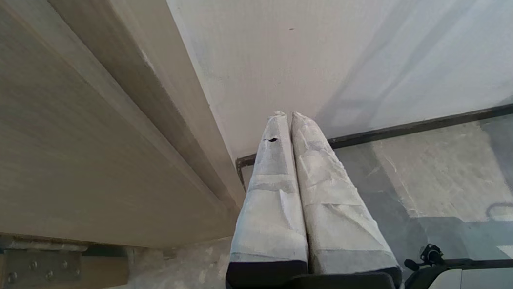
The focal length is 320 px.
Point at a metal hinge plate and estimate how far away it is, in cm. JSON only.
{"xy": [34, 267], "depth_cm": 38.1}
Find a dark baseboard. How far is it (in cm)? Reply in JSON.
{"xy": [431, 124], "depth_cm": 76.8}
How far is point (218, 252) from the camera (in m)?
0.692
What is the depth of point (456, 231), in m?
0.693
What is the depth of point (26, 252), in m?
0.371
